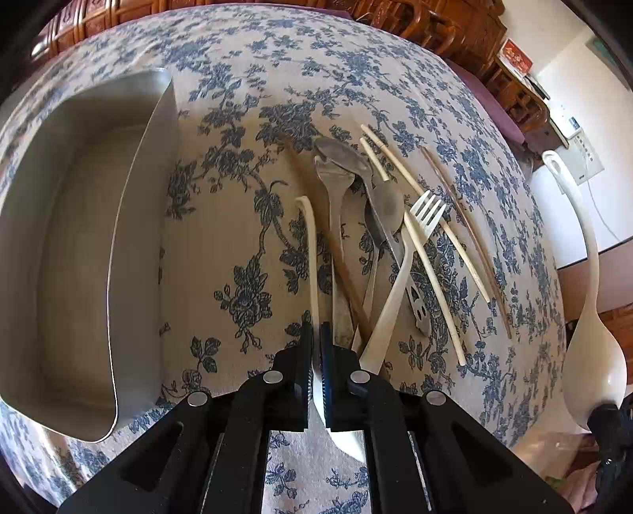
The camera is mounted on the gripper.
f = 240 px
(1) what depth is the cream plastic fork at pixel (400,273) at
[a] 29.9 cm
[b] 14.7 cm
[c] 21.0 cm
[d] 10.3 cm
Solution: [b] 14.7 cm
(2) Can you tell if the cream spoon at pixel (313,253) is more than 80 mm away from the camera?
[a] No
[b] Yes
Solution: [b] Yes
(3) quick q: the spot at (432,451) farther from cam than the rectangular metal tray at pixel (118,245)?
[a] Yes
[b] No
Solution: [b] No
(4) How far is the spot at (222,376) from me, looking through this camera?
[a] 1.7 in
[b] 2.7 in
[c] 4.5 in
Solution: [c] 4.5 in
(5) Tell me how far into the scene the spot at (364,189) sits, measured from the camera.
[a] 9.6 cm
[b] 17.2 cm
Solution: [b] 17.2 cm
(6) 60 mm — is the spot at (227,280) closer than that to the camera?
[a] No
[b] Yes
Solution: [a] No
